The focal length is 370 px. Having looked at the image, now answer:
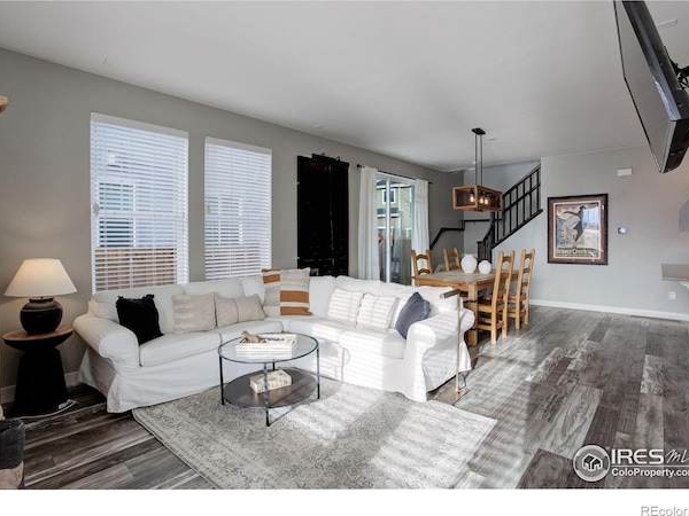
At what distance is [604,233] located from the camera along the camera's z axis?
6.42 metres

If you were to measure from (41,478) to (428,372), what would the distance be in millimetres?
2547

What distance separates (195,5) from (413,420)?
3.15 meters

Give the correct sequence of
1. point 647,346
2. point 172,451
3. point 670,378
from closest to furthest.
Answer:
point 172,451
point 670,378
point 647,346

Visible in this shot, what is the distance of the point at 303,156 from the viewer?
208 inches

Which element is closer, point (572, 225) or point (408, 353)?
point (408, 353)

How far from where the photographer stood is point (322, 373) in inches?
138

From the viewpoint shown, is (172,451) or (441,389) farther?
(441,389)

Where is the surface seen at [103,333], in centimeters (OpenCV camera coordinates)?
(-177, 55, 274)

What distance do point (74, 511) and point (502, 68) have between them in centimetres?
397

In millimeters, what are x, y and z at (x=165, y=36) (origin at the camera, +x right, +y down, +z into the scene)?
(-1330, -1655, 2765)

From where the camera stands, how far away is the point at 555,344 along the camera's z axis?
446 centimetres

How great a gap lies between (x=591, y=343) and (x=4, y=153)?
626cm

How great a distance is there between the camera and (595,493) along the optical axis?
4.27 feet

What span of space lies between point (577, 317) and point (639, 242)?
164cm

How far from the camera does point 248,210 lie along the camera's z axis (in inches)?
183

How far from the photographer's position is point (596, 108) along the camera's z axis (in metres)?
4.21

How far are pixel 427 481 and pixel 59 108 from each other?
4.05 m

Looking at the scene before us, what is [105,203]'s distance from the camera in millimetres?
3505

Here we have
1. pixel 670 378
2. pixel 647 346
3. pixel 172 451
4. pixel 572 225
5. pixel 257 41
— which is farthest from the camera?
pixel 572 225

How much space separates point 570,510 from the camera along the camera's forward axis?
1261 mm

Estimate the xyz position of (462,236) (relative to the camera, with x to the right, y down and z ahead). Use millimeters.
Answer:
(2874, -517, 9005)
